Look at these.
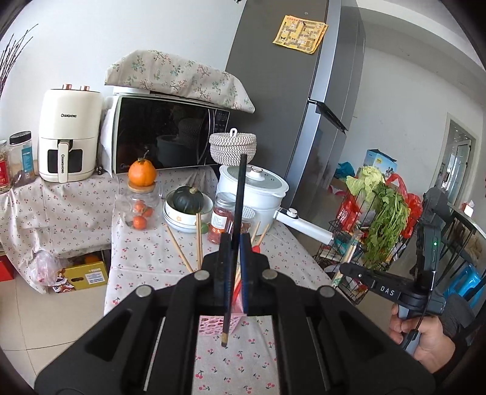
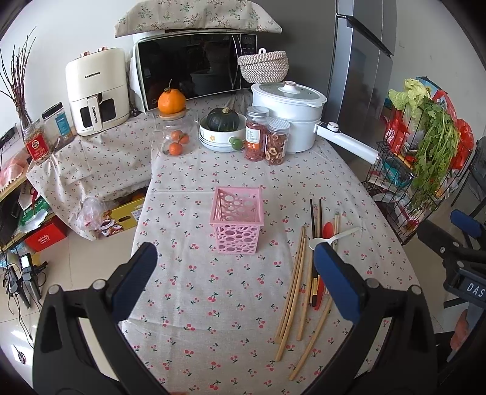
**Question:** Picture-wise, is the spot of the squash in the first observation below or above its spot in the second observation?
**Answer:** below

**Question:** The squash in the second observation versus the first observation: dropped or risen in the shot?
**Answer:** risen

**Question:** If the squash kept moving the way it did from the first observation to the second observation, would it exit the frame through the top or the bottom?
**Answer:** the top

